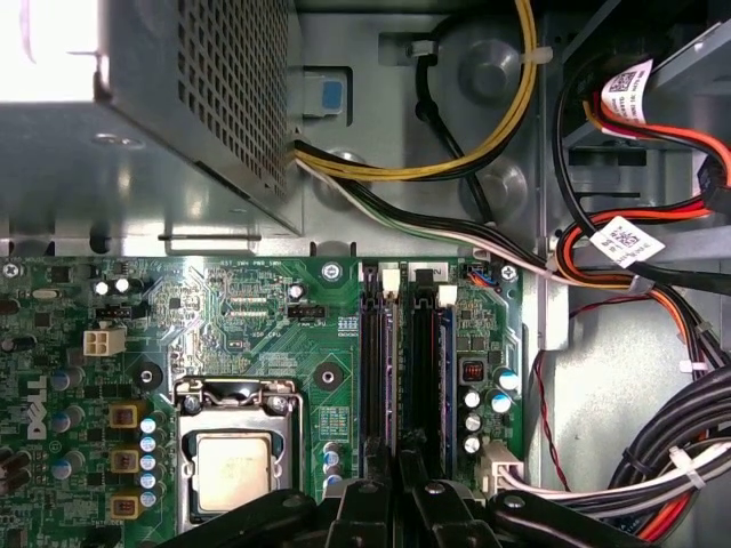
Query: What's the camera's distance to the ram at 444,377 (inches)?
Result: 7 in
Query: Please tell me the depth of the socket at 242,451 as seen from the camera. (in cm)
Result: 18 cm
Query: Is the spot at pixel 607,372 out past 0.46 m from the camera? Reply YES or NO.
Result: NO
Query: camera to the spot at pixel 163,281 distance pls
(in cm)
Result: 19 cm
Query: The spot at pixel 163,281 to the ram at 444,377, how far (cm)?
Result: 12 cm
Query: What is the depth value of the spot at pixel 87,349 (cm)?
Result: 18 cm
